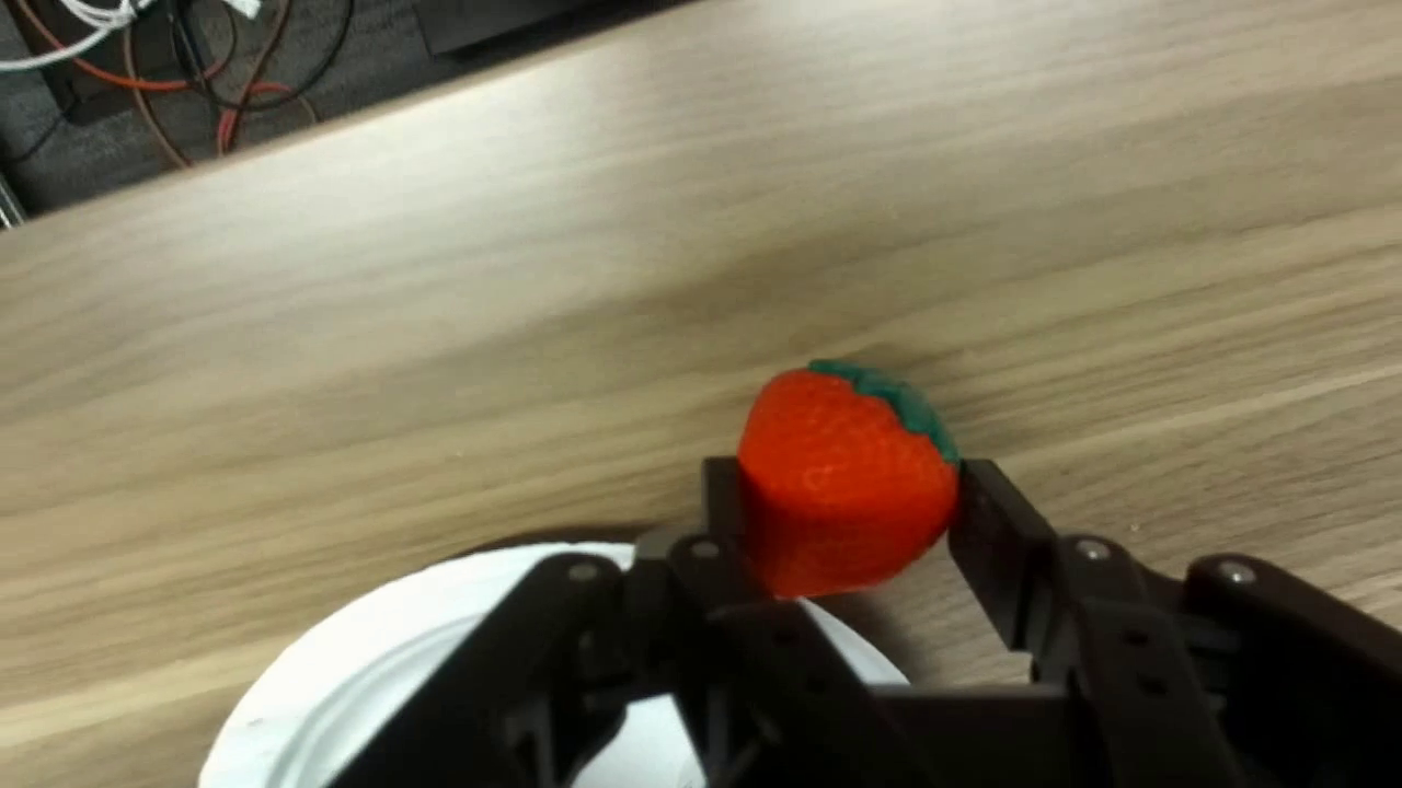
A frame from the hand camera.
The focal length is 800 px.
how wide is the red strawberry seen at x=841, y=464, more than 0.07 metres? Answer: no
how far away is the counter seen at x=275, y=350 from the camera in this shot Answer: Close to 20 centimetres.
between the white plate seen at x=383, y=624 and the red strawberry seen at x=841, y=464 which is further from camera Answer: I'd go with the white plate.
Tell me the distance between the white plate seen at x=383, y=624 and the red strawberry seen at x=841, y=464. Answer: Just about 12 centimetres.
